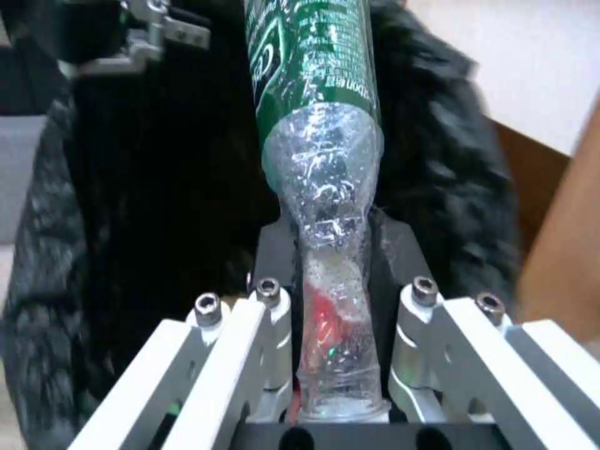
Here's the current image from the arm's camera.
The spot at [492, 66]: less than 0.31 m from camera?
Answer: no
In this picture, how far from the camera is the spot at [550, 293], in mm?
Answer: roughly 427 mm
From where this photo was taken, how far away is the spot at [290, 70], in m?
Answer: roughly 0.119 m
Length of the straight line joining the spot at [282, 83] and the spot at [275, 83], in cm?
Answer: roughly 0.3 cm
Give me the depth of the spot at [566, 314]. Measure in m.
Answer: roughly 0.464 m
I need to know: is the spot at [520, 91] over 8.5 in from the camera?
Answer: yes
